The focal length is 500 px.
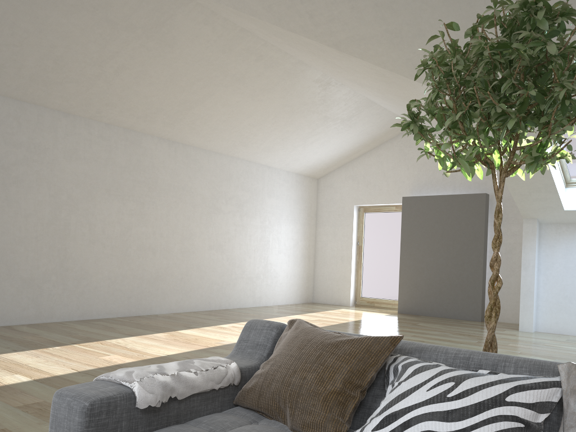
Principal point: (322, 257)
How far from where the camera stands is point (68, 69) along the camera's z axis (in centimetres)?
585

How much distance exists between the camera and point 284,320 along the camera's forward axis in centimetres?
769

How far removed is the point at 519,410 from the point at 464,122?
1.08m

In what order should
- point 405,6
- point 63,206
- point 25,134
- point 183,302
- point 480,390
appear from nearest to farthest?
point 480,390, point 405,6, point 25,134, point 63,206, point 183,302

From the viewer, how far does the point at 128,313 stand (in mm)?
7438

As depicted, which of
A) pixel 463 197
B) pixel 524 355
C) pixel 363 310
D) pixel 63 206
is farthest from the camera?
pixel 363 310

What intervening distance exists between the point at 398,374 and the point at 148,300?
6.81 m

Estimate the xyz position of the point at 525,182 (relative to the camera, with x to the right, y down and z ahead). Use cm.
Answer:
(271, -100, 669)

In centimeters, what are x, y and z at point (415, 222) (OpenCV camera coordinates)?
(177, -66, 944)

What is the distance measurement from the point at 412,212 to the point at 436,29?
16.6ft

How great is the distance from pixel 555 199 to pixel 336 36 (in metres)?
3.87

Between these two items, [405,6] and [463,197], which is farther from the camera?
[463,197]

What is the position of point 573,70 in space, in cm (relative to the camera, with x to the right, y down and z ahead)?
(82, -61, 164)

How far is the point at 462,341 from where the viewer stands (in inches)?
251

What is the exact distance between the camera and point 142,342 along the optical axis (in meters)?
5.33

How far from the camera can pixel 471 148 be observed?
1.89m

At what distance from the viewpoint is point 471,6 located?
4.32 m

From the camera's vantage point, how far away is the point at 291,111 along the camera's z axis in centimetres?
807

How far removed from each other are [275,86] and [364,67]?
6.58 ft

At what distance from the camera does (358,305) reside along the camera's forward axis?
10728mm

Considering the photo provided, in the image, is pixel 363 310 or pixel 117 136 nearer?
pixel 117 136

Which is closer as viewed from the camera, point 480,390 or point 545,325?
point 480,390

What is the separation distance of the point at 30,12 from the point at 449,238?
6932mm
